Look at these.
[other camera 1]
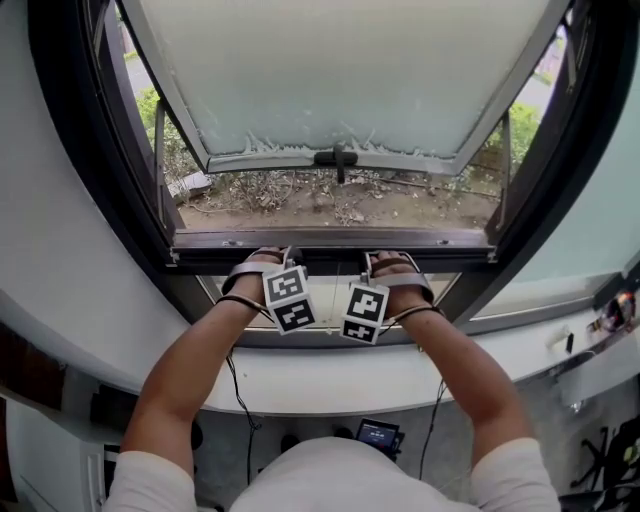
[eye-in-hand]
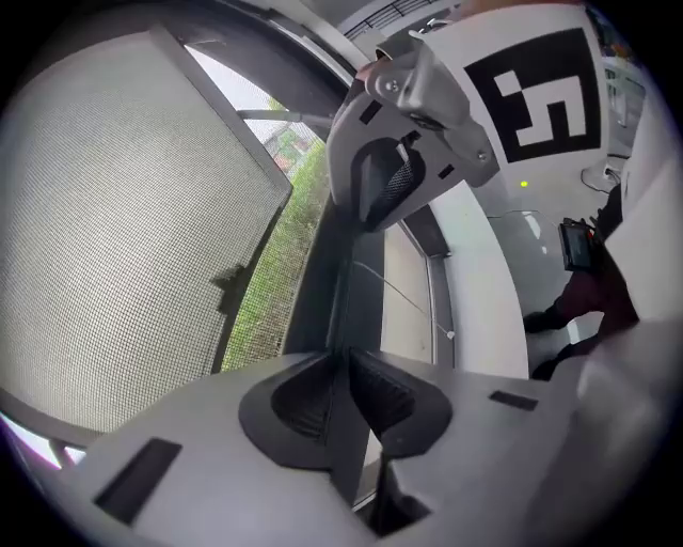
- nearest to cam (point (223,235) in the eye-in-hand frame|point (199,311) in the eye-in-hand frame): Point (199,311) in the eye-in-hand frame
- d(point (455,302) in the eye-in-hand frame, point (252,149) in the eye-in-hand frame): 38.5 in
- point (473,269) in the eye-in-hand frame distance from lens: 24.6 in
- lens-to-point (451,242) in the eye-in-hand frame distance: 30.2 in
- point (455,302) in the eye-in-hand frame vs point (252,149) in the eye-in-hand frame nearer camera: Point (252,149) in the eye-in-hand frame
